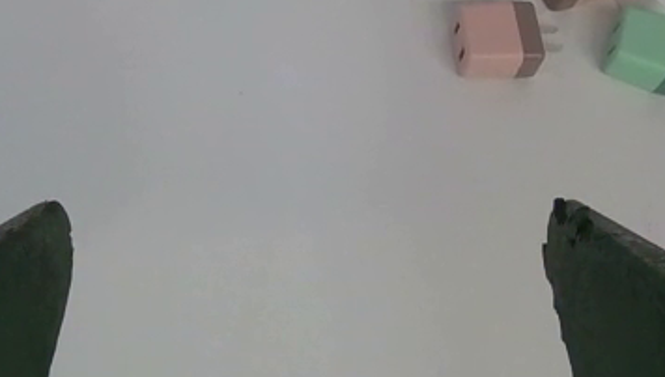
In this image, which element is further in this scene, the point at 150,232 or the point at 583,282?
the point at 150,232

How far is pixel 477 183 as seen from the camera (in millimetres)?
446

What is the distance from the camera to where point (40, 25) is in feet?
1.48

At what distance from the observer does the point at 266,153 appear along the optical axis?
1.435 ft

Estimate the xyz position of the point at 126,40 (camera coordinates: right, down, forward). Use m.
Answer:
(-0.119, -0.085, 0.452)

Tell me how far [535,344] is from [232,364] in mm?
153

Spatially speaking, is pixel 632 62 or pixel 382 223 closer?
pixel 382 223

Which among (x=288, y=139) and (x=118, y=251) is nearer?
(x=118, y=251)

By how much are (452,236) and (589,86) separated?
0.13m

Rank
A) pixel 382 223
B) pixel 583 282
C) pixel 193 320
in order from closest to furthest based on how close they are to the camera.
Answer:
pixel 583 282 < pixel 193 320 < pixel 382 223

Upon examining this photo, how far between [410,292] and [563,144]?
0.13 metres

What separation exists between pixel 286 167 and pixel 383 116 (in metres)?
0.06

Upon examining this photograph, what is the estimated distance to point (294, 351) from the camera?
1.315 feet

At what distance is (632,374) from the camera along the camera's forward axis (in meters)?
0.11

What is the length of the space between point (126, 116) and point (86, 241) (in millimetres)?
73

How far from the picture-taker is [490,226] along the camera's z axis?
0.44m

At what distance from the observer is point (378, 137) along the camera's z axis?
449 mm

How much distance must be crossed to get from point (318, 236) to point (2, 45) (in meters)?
0.21

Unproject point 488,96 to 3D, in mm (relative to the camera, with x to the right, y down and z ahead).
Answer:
(91, -54, 467)

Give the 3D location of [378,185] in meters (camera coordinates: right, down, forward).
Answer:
(0.024, -0.002, 0.439)

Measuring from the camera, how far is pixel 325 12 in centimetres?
47.5

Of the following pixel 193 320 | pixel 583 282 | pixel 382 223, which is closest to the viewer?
pixel 583 282

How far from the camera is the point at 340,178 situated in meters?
0.44
